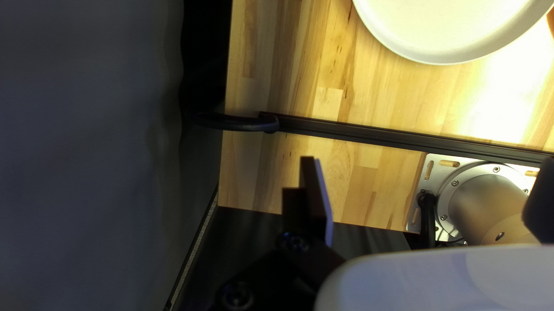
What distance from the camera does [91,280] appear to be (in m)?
0.428

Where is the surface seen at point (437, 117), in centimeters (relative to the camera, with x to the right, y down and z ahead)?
(21.3, -5.1, 50.9)

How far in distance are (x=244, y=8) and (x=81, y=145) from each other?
25.2 centimetres

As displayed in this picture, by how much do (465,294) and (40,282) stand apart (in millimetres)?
383

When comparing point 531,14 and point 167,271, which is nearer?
point 531,14

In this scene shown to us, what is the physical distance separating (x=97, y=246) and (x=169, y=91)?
24.7 centimetres

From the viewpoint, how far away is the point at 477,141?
1.700ft

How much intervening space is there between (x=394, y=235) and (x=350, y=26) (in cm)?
31.0

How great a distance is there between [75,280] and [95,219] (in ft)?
0.220

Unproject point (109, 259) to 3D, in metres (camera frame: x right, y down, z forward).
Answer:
(-0.210, 0.130, 0.463)

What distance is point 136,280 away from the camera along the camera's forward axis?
55.2cm

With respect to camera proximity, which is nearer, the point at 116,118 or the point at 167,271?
the point at 116,118

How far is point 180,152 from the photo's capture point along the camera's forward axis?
2.109 feet

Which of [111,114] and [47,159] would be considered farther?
[111,114]

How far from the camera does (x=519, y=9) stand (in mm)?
458

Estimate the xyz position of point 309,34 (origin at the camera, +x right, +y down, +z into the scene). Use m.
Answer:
(0.040, -0.151, 0.481)

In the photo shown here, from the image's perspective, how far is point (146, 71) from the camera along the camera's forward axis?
48.5 centimetres

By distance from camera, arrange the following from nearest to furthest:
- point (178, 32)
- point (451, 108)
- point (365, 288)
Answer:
point (365, 288) < point (451, 108) < point (178, 32)

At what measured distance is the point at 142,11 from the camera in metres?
0.454

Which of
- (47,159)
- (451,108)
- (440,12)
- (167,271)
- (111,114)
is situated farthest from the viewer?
(167,271)

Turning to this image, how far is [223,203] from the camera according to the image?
1.864 ft

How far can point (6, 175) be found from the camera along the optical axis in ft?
0.938

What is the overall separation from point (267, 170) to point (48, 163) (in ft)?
0.947
